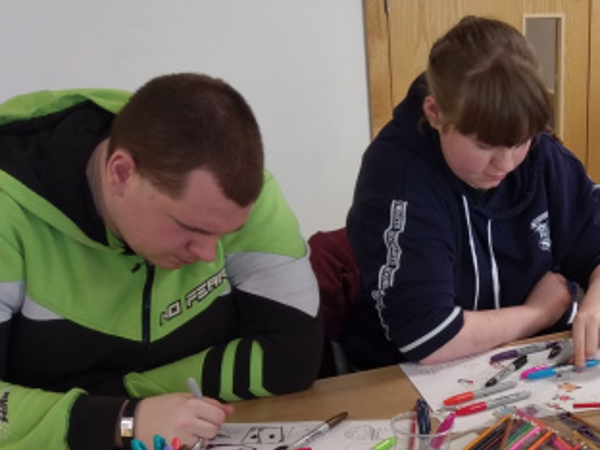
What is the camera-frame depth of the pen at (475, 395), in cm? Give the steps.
Edges: (442, 404), (516, 382)
True span parallel to the image plane ≈ 10.9 cm
Apparent span = √((516 − 442)² + (404 − 382)²) = 77 px
Focal length ≈ 810 px
Distance from the camera = focal length × true span ÷ apparent span = 810 × 10.9 ÷ 77 = 114.7 cm
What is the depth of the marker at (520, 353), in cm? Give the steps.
Edges: (489, 360), (559, 341)
True span parallel to the image plane ≈ 11.4 cm
Apparent span = √((559 − 489)² + (360 − 341)²) = 73 px
Distance from the camera = focal length × true span ÷ apparent span = 810 × 11.4 ÷ 73 = 126.5 cm
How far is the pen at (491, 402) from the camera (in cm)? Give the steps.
Edges: (453, 414), (531, 393)
True span parallel to the image plane ≈ 11.1 cm
Apparent span = √((531 − 453)² + (414 − 393)²) = 81 px
Distance from the camera = focal length × true span ÷ apparent span = 810 × 11.1 ÷ 81 = 111.0 cm
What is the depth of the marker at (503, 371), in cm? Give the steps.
Edges: (483, 386), (527, 357)
True span parallel to the image plane ≈ 7.9 cm
Apparent span = √((527 − 483)² + (386 − 357)²) = 53 px
Distance from the camera = focal length × true span ÷ apparent span = 810 × 7.9 ÷ 53 = 120.7 cm
